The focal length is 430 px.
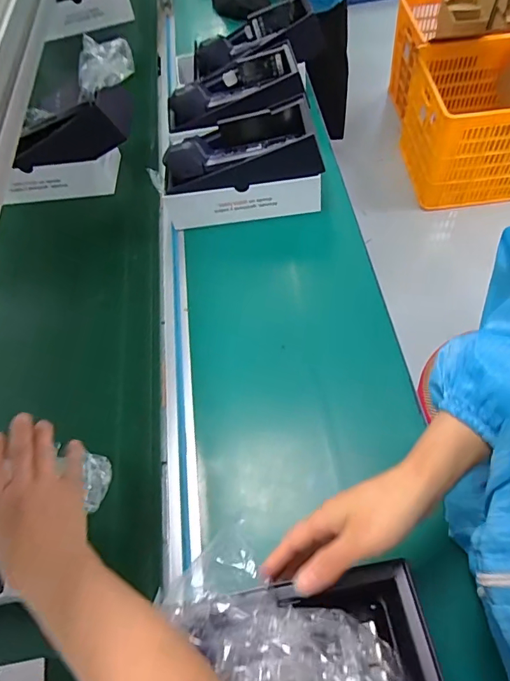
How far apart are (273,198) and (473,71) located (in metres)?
1.553

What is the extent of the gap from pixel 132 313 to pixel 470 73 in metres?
1.807

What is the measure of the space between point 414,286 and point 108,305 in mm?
1398

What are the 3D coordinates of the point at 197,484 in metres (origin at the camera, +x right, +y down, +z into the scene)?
(-0.071, 0.182, 0.550)

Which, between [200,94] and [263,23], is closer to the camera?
[200,94]

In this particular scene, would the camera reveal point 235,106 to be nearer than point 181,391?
No

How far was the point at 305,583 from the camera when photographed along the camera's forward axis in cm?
31.7

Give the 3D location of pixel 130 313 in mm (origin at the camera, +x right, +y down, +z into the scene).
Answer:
(-189, -41, 682)

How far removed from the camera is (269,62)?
2.591 ft

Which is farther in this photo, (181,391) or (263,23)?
(263,23)

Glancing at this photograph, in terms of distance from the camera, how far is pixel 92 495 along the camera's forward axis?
519mm

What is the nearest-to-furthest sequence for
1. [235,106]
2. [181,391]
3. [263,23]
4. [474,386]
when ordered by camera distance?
[474,386] < [181,391] < [235,106] < [263,23]

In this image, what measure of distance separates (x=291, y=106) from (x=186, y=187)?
0.213m

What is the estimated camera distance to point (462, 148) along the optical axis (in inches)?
57.29

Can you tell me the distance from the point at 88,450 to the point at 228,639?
12.54 inches

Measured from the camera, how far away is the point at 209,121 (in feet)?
2.516

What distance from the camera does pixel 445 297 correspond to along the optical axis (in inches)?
69.77

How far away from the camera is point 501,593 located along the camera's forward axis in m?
0.243

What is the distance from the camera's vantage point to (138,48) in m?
1.106

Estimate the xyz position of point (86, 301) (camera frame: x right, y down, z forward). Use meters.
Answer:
(-0.254, -0.059, 0.685)

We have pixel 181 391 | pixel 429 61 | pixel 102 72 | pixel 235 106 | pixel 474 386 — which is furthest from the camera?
pixel 429 61

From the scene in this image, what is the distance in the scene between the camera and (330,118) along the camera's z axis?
1.677 meters

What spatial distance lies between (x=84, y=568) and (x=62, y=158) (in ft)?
2.276
